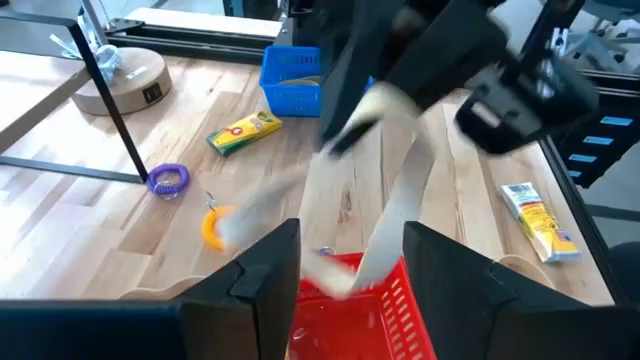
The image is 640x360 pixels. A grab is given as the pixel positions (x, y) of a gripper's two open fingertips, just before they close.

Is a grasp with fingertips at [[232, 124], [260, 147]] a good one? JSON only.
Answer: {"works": true}

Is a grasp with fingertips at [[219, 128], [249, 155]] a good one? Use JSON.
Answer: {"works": true}

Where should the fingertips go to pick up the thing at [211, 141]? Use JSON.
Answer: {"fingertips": [[203, 133], [250, 156]]}

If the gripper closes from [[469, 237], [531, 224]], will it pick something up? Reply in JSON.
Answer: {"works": false, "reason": "finger_hits_object"}

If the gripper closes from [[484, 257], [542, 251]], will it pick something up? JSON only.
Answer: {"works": false, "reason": "finger_hits_object"}

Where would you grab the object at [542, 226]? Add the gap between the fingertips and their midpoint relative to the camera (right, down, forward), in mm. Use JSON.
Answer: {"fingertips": [[498, 222], [555, 210]], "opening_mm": 79, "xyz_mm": [232, 38, 363]}

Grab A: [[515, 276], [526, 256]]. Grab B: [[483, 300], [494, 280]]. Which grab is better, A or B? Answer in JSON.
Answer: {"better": "A", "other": "misses"}

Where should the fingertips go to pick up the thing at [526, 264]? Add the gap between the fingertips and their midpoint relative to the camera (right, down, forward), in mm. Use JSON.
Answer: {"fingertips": [[495, 257], [549, 278]], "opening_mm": 52, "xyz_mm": [200, 85, 321]}

